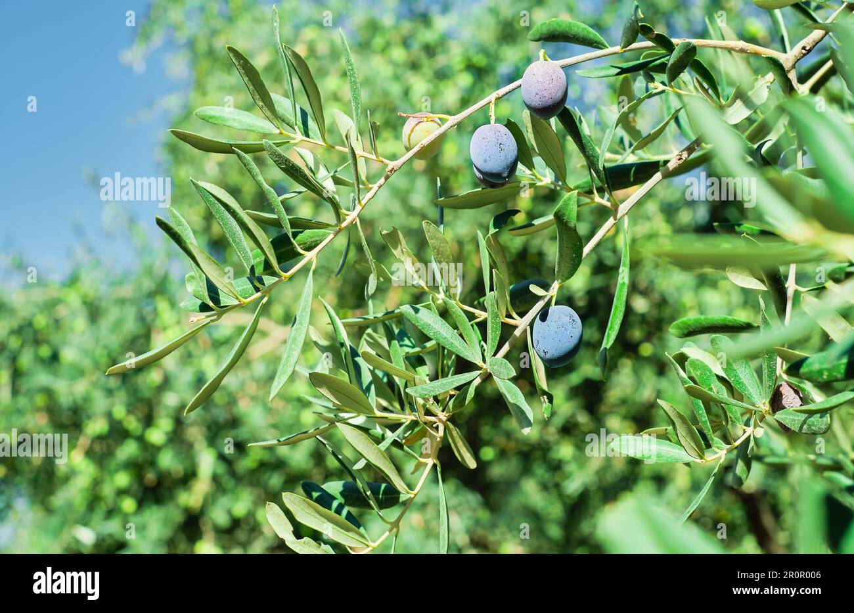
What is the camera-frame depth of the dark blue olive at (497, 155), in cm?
54.2
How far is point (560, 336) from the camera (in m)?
0.531
